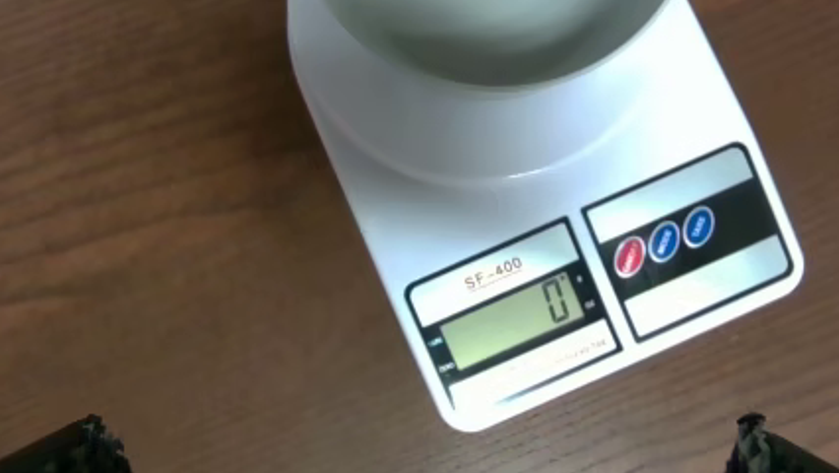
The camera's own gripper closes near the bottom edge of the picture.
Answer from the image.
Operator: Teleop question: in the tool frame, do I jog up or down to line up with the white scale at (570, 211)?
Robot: It's down.
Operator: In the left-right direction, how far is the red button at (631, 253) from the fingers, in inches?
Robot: Roughly 3 in to the right.
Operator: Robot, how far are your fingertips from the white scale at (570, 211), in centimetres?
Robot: I'd put it at 16 cm.
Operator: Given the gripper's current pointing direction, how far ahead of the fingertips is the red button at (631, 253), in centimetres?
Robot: Close to 15 cm.
